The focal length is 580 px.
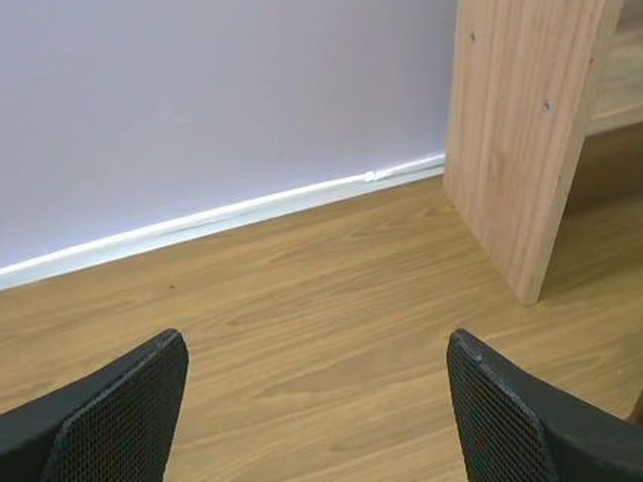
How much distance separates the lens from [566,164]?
453 millimetres

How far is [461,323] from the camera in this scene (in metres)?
0.565

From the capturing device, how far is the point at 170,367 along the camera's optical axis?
0.138m

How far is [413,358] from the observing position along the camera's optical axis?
0.539 metres

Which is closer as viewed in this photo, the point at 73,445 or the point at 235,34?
the point at 73,445

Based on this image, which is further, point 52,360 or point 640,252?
point 640,252

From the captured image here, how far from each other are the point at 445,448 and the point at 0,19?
536 mm

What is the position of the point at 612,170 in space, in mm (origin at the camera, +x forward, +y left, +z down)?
(715, -364, -88)

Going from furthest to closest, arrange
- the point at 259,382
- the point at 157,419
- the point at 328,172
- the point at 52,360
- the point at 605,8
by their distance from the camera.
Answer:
1. the point at 328,172
2. the point at 52,360
3. the point at 259,382
4. the point at 605,8
5. the point at 157,419

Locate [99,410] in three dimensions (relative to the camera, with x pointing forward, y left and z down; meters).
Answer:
(0.098, 0.038, 0.029)

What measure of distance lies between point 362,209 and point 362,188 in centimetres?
4.2

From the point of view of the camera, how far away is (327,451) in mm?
479

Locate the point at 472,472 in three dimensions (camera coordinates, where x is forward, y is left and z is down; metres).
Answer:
(0.123, -0.033, 0.051)

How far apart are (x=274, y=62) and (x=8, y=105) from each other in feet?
0.869

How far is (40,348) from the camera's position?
58.6 centimetres

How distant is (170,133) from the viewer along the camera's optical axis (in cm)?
64.1

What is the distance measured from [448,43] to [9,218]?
530 mm

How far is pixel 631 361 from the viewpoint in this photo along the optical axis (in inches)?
20.33

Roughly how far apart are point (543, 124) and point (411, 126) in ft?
0.901

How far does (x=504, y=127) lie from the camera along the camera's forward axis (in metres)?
0.526

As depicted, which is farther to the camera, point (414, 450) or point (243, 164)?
point (243, 164)

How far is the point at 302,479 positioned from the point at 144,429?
37.8cm

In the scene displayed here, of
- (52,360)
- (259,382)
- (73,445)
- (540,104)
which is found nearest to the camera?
(73,445)
